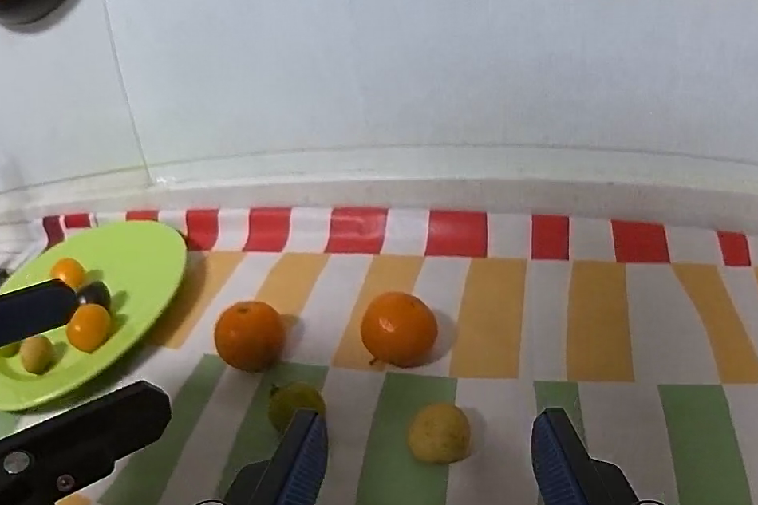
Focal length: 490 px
[request] To tow the oranges closer to the centre of the photo, which side of it should the rope be tied to, left or right?
(1) left (2) right
[reply] (2)
[request] If I poke the oranges on its left side, will it slide toward the centre of the photo?
(1) no (2) yes
[reply] (2)
[request] If you stood behind the camera looking the way it points, which hand would be on the side of the plate at (x=135, y=249): right or left?
(1) left (2) right
[reply] (1)
[request] If you cropped rows off the top of the photo one at a time, which of the oranges or the yellow fruit at (x=438, y=432) would disappear first?
(1) the oranges (2) the yellow fruit
[reply] (1)
